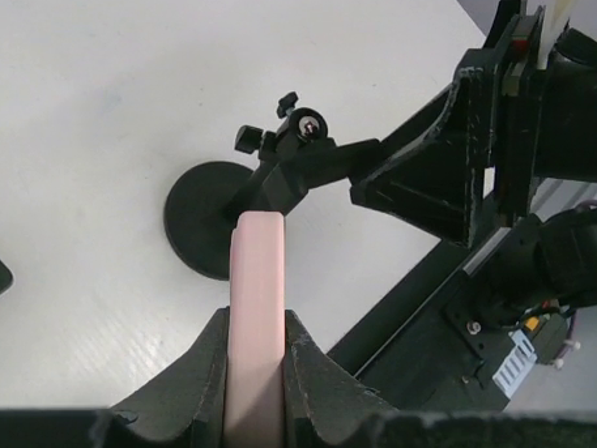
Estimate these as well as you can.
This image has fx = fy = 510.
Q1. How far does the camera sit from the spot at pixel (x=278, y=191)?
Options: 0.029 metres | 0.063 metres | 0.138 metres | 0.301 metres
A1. 0.301 metres

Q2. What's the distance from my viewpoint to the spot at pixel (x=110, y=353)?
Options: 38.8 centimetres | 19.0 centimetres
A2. 38.8 centimetres

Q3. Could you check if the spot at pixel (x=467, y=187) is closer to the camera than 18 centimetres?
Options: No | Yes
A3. No

